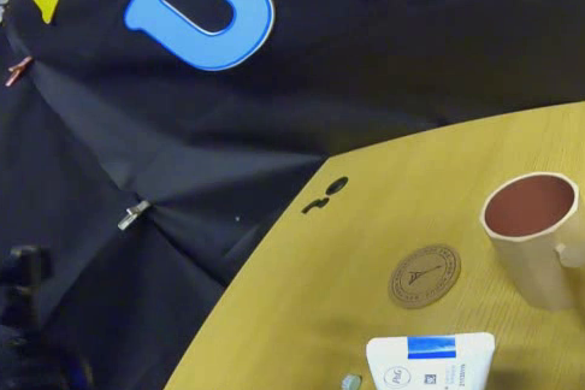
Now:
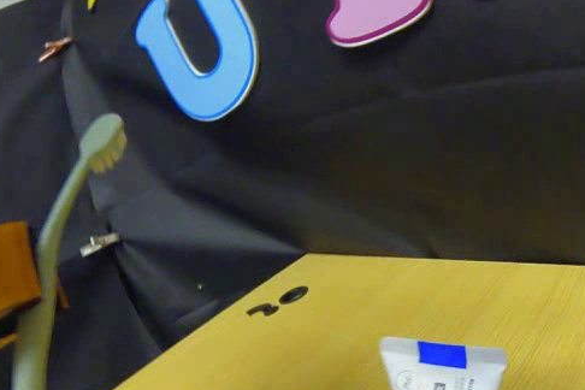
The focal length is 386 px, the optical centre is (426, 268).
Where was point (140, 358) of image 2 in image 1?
[202, 304]
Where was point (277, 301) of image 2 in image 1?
[324, 194]
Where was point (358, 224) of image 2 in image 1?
[378, 116]
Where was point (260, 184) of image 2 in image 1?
[284, 107]
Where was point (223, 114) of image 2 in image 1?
[244, 58]
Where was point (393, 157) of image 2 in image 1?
[404, 57]
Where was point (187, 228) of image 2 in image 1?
[211, 170]
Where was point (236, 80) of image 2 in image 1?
[254, 28]
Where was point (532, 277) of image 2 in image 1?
[528, 122]
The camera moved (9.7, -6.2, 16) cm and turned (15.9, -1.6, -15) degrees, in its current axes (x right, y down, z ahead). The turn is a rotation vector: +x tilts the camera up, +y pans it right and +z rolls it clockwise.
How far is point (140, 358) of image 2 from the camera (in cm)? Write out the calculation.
Same point in image 1: (202, 304)
Lens distortion: too large to triangulate
Estimated depth: about 80.9 cm
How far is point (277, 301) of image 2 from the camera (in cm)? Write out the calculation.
Same point in image 1: (324, 194)
Lens distortion: too large to triangulate
Estimated depth: about 62.8 cm
